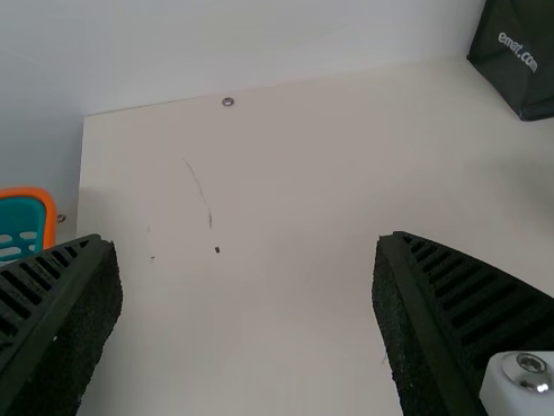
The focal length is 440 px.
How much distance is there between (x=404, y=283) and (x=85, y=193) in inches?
16.23

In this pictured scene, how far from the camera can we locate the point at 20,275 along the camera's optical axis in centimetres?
9.7

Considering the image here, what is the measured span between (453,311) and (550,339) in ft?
0.056

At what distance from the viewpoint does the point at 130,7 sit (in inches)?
17.18

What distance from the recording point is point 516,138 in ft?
1.551

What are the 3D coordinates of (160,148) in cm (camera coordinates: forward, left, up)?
(47.9, 12.7, 6.5)

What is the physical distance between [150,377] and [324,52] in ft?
1.308

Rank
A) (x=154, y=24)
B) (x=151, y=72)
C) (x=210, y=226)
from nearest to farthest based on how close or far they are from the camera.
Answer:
(x=210, y=226) → (x=154, y=24) → (x=151, y=72)

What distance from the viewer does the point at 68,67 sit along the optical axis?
1.544 ft

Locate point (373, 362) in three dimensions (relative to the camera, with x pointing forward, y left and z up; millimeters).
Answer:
(330, -72, -116)

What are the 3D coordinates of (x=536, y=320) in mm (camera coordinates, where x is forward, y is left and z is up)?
(82, -49, -21)

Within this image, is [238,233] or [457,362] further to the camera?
[238,233]

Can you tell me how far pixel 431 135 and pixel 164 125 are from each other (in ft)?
0.979

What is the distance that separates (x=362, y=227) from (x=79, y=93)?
349 millimetres

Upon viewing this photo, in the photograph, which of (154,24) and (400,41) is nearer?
(154,24)

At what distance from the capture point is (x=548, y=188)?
16.83 inches

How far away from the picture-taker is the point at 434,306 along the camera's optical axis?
91mm

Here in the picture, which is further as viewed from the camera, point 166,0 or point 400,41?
point 400,41

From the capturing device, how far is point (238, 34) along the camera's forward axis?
0.483 metres

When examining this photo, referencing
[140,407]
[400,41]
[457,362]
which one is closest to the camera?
[457,362]

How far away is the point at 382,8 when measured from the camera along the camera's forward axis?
495 mm

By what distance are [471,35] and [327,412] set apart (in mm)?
476

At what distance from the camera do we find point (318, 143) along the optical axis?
0.476 metres
